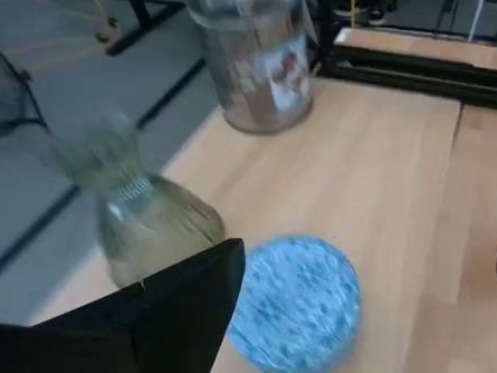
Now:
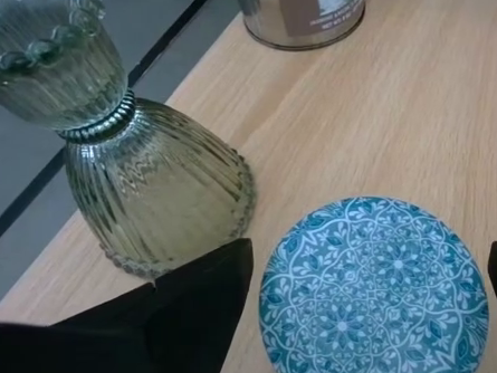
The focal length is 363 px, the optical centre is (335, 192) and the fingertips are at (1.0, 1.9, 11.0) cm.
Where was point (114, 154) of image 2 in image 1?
[132, 213]
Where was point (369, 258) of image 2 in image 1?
[291, 273]
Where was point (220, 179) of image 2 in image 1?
[202, 228]
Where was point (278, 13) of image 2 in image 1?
[247, 110]
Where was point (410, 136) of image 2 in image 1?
[338, 196]
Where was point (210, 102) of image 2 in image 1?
[197, 170]
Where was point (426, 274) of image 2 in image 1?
[324, 280]
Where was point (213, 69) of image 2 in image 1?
[200, 147]
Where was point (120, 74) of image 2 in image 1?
[142, 164]
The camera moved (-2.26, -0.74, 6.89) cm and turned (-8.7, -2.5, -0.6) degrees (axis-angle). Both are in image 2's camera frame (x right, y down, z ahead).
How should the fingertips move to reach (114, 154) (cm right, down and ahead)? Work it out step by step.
In image 1: (132, 213)
Lens distortion: small
Corrected for the turn = (132, 213) rotated by (8.7, 2.5, 0.6) degrees = (152, 156)
Shift in x = 152 - 114 = 38 px
Pixels from centre = 152 - 335 = -183 px
Depth = (focal length · move right - pixels from centre · move ahead) / shift = (363 · (-2.26) - (-183) · 6.89) / 38 = (-820.38 - (-1260.87)) / 38 = 440.49 / 38 = 11.6 cm
Right of the camera = (x - centre x) · depth / focal length = (114 - 335) · 11.6 / 363 = -7.1 cm
Down from the camera = (y - centre y) · depth / focal length = (154 - 192) · 11.6 / 363 = -1.2 cm
From the fingertips = (right, down, depth) - fingertips = (-7.1, -1.2, 11.6) - (1.0, 1.9, 11.0) = (-8.1, -3.1, 0.6) cm
If I closed now, would that point be between the fingertips? no
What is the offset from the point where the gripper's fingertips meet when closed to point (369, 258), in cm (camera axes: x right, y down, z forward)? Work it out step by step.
In image 1: (291, 273)
Lens distortion: small
Corrected for the turn = (291, 273) rotated by (8.7, 2.5, 0.6) degrees = (307, 216)
Shift in x = 307 - 369 = -62 px
Pixels from centre = 307 - 335 = -28 px
Depth = (focal length · move right - pixels from centre · move ahead) / shift = (363 · (-2.26) - (-28) · 6.89) / (-62) = (-820.38 - (-192.92)) / (-62) = -627.46 / (-62) = 10.1 cm
Right of the camera = (x - centre x) · depth / focal length = (369 - 335) · 10.1 / 363 = 0.9 cm
Down from the camera = (y - centre y) · depth / focal length = (258 - 192) · 10.1 / 363 = 1.8 cm
From the fingertips = (right, down, depth) - fingertips = (0.9, 1.8, 10.1) - (1.0, 1.9, 11.0) = (-0.1, -0.1, -0.9) cm
If I closed now, would that point be between the fingertips? yes
